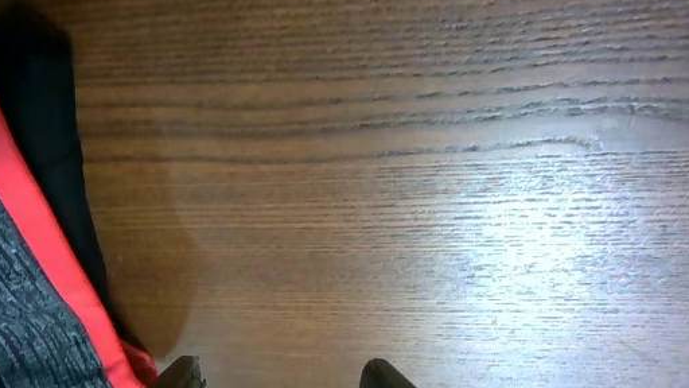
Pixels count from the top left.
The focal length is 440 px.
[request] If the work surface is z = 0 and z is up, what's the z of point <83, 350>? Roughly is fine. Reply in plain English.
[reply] Its height is 18 mm.
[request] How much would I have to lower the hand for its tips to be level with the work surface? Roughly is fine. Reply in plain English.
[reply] The tips are 80 mm up.
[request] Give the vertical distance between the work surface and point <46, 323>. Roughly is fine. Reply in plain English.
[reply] It's 18 mm up.
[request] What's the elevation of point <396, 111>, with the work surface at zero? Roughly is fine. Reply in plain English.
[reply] It's 0 mm up.
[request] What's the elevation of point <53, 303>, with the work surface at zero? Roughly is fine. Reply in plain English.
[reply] Its height is 16 mm.
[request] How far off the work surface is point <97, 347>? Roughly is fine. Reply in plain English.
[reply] It's 16 mm up.
